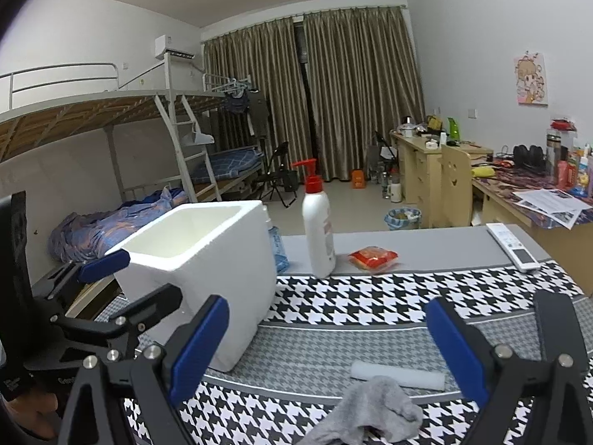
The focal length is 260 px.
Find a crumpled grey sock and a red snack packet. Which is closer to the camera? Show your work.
Crumpled grey sock: at (368, 413), depth ≈ 17.7 cm
Red snack packet: at (373, 257), depth ≈ 43.7 cm
Comparison: 17.7 < 43.7
Answer: crumpled grey sock
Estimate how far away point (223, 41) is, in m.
3.13
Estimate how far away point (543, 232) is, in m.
0.50
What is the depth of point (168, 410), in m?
0.04
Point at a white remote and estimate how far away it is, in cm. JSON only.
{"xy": [512, 247], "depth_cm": 40.4}
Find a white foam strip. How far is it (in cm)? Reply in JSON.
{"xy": [399, 376], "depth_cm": 23.4}
